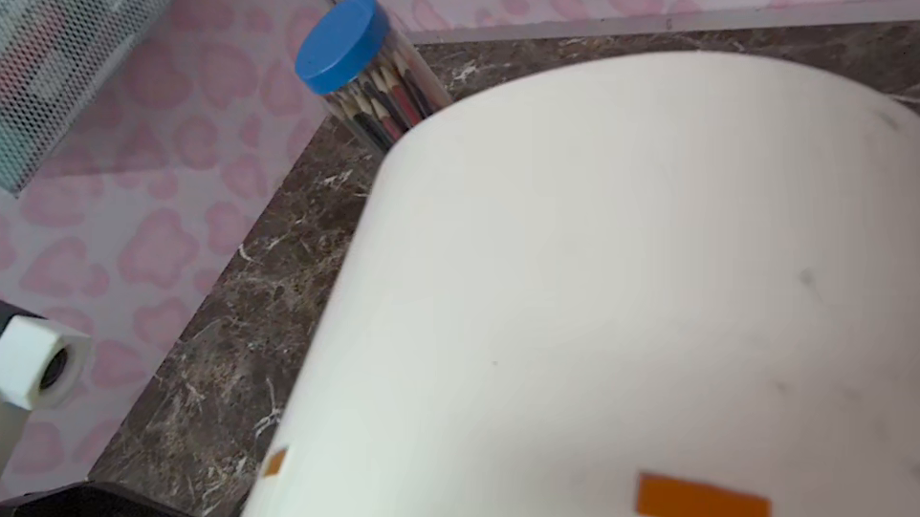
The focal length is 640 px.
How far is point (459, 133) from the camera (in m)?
0.19
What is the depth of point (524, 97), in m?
0.19
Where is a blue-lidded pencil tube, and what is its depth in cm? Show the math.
Position in the image: (370, 76)
Opposite edges: (325, 106), (409, 42)
Size in the image = √((409 - 325)² + (106 - 42)²) = 106 px
Actual size ≈ 6.5 cm
Depth = focal length × actual size / size in the image = 640 × 6.5 / 106 = 39.2 cm
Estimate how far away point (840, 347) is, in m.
0.12
